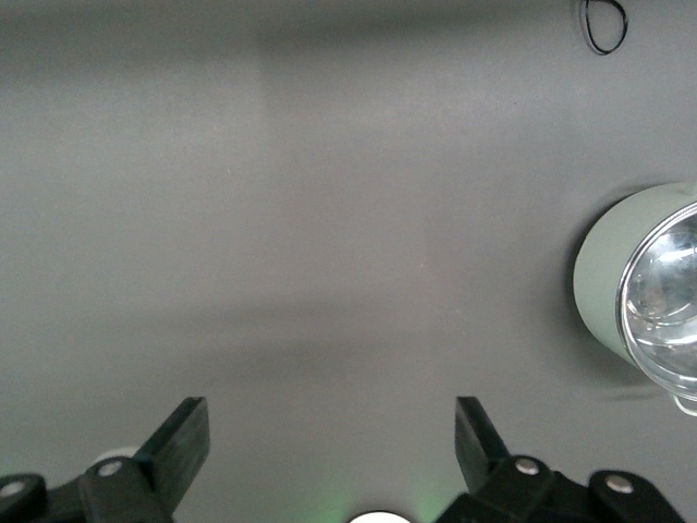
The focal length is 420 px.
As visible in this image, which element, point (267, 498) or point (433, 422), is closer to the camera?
point (433, 422)

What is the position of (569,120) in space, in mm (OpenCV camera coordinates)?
(291, -191, 559)

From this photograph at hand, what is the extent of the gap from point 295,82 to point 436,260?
315 mm

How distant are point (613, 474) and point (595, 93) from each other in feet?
1.926

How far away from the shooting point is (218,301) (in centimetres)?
64.3

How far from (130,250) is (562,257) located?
2.089 ft

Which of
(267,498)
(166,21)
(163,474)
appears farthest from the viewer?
(267,498)

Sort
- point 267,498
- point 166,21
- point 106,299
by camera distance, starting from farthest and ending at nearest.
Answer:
point 267,498 → point 106,299 → point 166,21

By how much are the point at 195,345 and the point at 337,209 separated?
31.1 cm

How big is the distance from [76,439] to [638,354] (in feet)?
2.811

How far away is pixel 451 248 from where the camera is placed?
0.605 metres

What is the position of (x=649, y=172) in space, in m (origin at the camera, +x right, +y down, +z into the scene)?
(0.404, -0.123, 0.566)

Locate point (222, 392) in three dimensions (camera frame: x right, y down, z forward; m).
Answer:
(-0.207, 0.209, 0.676)

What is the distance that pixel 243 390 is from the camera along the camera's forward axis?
0.673 meters

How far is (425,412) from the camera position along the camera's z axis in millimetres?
663

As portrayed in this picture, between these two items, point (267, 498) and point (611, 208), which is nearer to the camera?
point (611, 208)

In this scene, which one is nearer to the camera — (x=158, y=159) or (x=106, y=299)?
(x=158, y=159)

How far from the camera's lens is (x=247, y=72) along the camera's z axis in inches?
22.46

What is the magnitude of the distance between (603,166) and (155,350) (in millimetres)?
716

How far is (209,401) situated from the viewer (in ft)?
2.234

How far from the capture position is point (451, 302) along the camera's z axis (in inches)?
24.48

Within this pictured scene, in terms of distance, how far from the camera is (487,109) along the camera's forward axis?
0.562 metres

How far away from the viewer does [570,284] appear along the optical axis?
60.5 cm
